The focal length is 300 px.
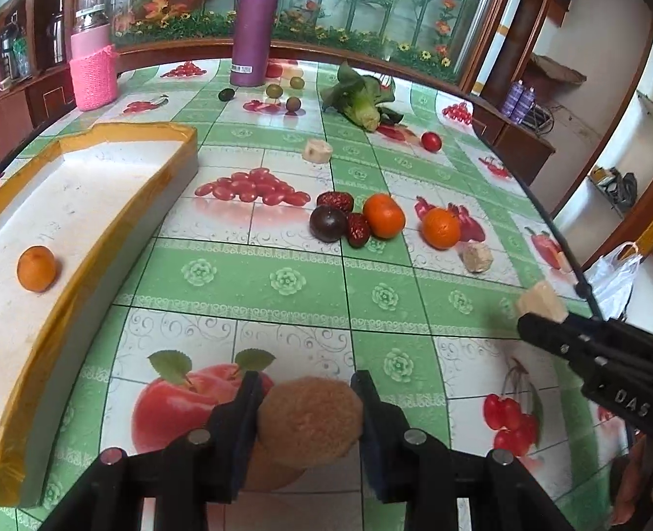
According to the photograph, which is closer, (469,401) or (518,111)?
(469,401)

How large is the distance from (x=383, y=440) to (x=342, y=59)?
130.8 centimetres

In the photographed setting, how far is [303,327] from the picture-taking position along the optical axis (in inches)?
6.80

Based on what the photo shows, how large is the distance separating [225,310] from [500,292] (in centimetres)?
23.1

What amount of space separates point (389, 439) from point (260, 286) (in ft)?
0.432

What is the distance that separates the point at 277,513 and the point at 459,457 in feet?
0.307

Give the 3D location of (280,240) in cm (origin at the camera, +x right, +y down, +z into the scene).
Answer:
(-3.3, -1.8, 21.5)

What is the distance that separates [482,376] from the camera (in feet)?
0.586

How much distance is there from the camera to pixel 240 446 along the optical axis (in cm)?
6.9

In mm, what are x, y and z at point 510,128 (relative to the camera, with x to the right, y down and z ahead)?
(882, -681, 1139)

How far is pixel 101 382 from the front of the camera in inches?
4.62

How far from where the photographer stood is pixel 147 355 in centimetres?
13.6

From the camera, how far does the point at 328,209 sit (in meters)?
0.217

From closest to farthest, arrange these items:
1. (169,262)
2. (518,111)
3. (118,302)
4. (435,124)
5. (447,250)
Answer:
(118,302)
(169,262)
(447,250)
(435,124)
(518,111)

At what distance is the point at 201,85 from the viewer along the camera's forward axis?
1.378 feet

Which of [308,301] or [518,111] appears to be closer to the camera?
[308,301]

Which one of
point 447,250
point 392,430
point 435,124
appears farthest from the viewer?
point 435,124

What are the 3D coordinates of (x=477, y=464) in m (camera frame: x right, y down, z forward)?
(0.044, 0.053, 0.062)

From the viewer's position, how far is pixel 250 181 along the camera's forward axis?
25.3cm

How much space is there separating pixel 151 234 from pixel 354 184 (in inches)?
7.44

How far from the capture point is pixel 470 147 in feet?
1.618

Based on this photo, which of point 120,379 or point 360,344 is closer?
point 120,379

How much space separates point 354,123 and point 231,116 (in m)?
0.173
